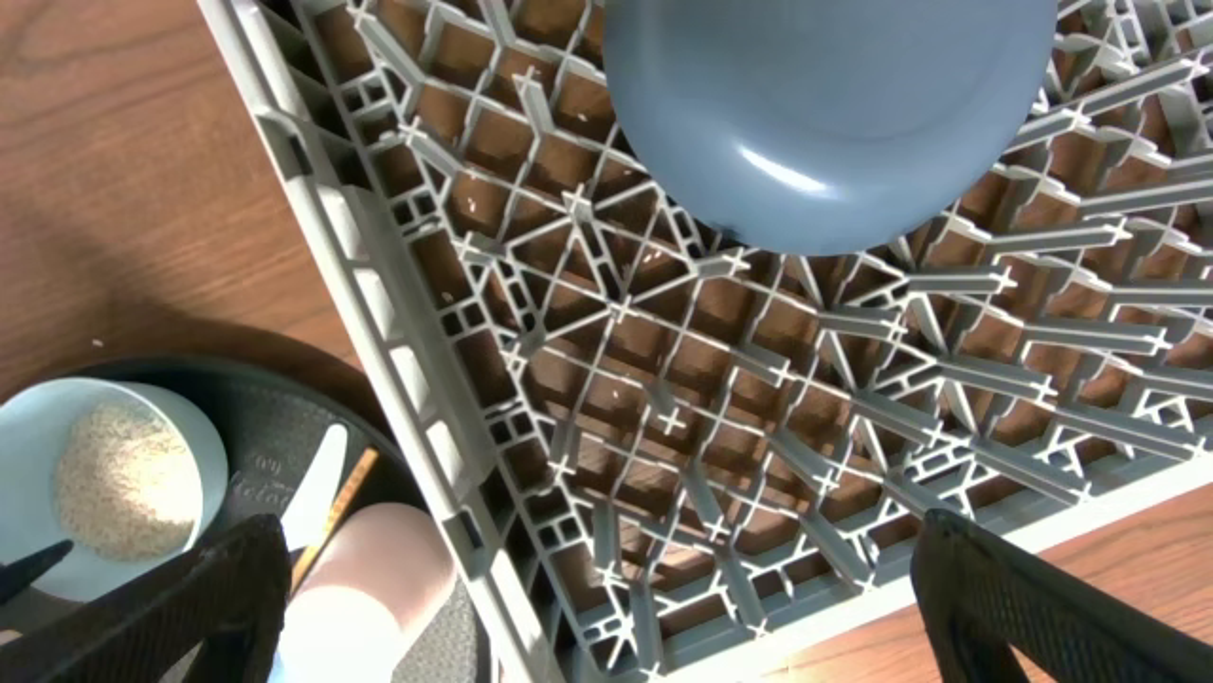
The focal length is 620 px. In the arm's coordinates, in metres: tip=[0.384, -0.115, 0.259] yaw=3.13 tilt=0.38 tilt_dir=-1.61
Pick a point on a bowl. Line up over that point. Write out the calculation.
Bowl: pixel (819, 114)
Going straight down, the gripper lands at: (597, 378)
Error right in the image ≈ 0.088 m
Error up in the image ≈ 0.118 m
Image right, in the arm's axes = (cos(yaw), sin(yaw)) = (cos(3.13), sin(3.13)) = (-1.000, 0.012)
Image up, in the arm's axes = (-sin(yaw), cos(yaw)) = (-0.012, -1.000)
Move = error right * image right + error up * image up = 0.088 * (-1.000, 0.012) + 0.118 * (-0.012, -1.000) = (-0.089, -0.117) m
New position = tip + move = (0.384, -0.115) + (-0.089, -0.117) = (0.295, -0.232) m
Length of the move = sqrt((-0.089)^2 + (-0.117)^2) = 0.147 m
Lined up before moving (within 0.02 m)? 0.147 >= 0.02, so no
